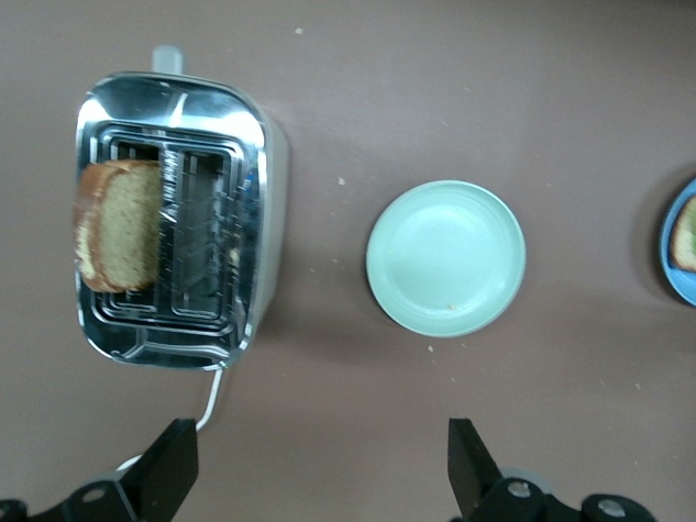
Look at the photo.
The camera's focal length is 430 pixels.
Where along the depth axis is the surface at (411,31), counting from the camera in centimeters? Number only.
49.8

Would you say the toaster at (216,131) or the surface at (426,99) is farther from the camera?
surface at (426,99)

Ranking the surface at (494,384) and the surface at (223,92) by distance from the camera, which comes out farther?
surface at (494,384)

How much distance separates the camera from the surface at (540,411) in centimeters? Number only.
60.4

